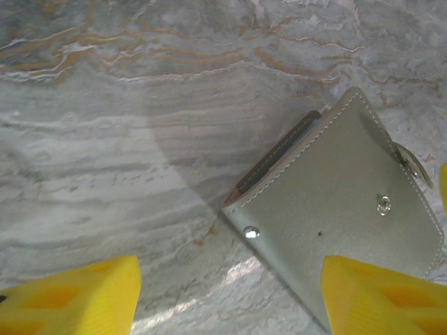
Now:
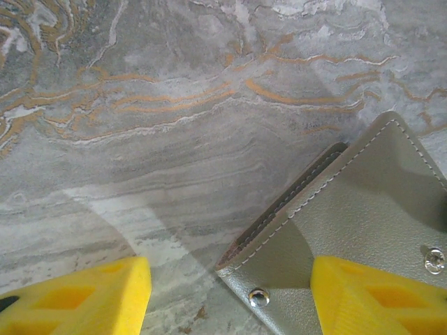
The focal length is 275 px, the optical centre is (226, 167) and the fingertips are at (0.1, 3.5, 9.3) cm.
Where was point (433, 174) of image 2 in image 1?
[384, 138]
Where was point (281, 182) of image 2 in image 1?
[277, 132]
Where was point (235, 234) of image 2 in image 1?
[241, 169]
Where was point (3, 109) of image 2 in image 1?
[62, 42]
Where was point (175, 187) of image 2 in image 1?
[197, 125]
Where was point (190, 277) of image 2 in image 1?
[205, 199]
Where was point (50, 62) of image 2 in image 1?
[103, 10]
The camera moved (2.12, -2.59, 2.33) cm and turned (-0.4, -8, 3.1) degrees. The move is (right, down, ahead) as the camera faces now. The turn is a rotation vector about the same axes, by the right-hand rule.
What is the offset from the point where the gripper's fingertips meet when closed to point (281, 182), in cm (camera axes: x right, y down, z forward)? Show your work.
In image 1: (277, 132)
Lens distortion: small
With the camera's turn undone = (277, 132) rotated by (0.4, 8, -3.1) degrees = (316, 125)
Shift in y = 125 - 182 = -57 px
Pixels from centre = 125 - 167 = -42 px
Depth = (focal length * move down - pixels from centre * move ahead) / shift = (275 * (-2.59) - (-42) * 2.33) / (-57) = (-712.25 - (-97.86)) / (-57) = -614.39 / (-57) = 10.8 cm
Right of the camera = (x - centre x) * depth / focal length = (281 - 226) * 10.8 / 275 = 2.2 cm
Down from the camera = (y - centre y) * depth / focal length = (182 - 167) * 10.8 / 275 = 0.6 cm
From the fingertips = (right, down, depth) - fingertips = (2.2, 0.6, 10.8) - (0.1, 3.5, 9.3) = (2.1, -2.9, 1.5) cm
Would the fingertips close on that exact spot? no
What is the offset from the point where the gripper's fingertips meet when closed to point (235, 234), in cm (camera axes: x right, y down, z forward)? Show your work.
In image 1: (241, 169)
Lens distortion: small
With the camera's turn undone = (241, 169) rotated by (0.4, 8, -3.1) degrees = (280, 165)
Shift in y = 165 - 234 = -69 px
Pixels from centre = 165 - 167 = -2 px
Depth = (focal length * move down - pixels from centre * move ahead) / shift = (275 * (-2.59) - (-2) * 2.33) / (-69) = (-712.25 - (-4.66)) / (-69) = -707.59 / (-69) = 10.3 cm
Right of the camera = (x - centre x) * depth / focal length = (235 - 226) * 10.3 / 275 = 0.3 cm
Down from the camera = (y - centre y) * depth / focal length = (234 - 167) * 10.3 / 275 = 2.5 cm
From the fingertips = (right, down, depth) - fingertips = (0.3, 2.5, 10.3) - (0.1, 3.5, 9.3) = (0.2, -1.0, 1.0) cm
Would the fingertips close on that exact spot? maybe
